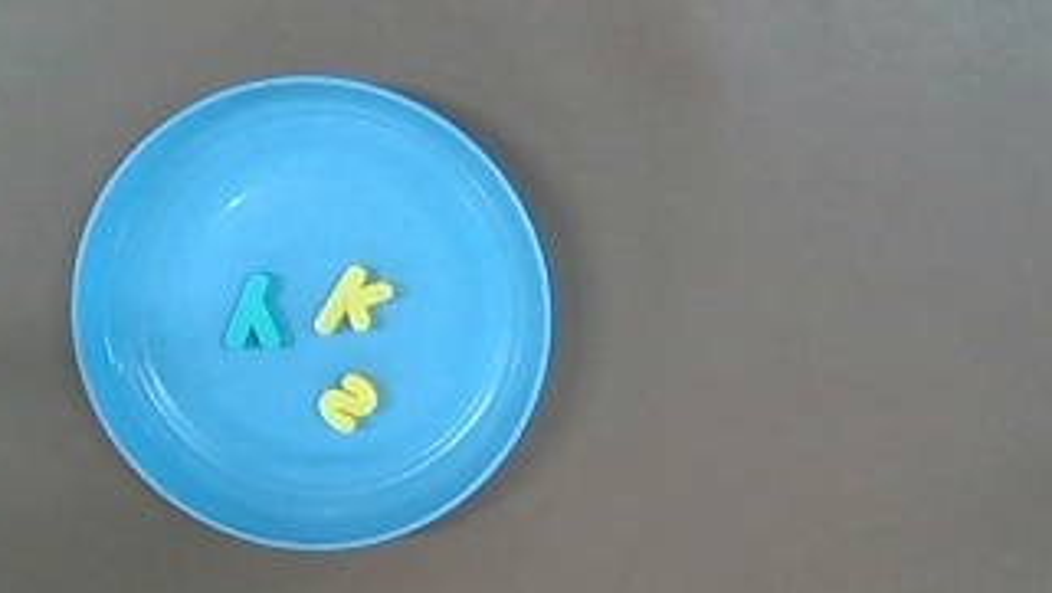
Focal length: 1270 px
> Not the length, the width: how wide is the blue plate near (231, 227)?
approx. 196 mm
> What's the camera depth reading for the blue plate near (231, 227)?
approx. 537 mm
